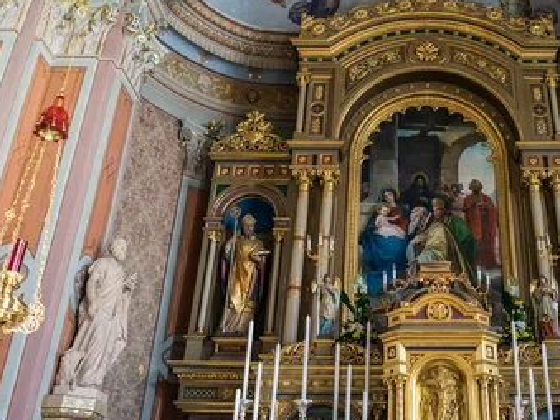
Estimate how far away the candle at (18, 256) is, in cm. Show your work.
Edges: (22, 238), (13, 270)
Actual span ≈ 23.1 cm
Apparent span = √((22 − 13)² + (270 − 238)²) = 33 px
Focal length ≈ 750 px
Depth = focal length × actual span / apparent span = 750 × 23.1 / 33 = 525.0 cm
